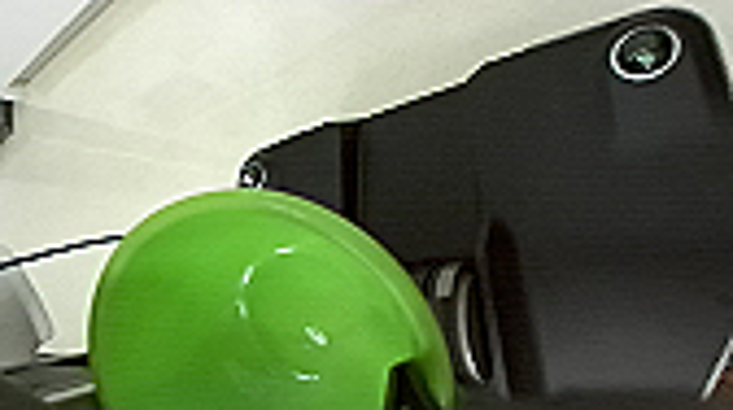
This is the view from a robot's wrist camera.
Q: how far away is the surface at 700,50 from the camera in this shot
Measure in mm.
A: 353 millimetres
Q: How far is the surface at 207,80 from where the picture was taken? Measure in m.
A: 1.135 metres
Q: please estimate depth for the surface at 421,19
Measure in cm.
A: 82.8 centimetres
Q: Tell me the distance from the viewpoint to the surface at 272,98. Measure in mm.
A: 983 millimetres
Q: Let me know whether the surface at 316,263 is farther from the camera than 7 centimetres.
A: yes
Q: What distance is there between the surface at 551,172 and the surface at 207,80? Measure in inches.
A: 40.5 inches
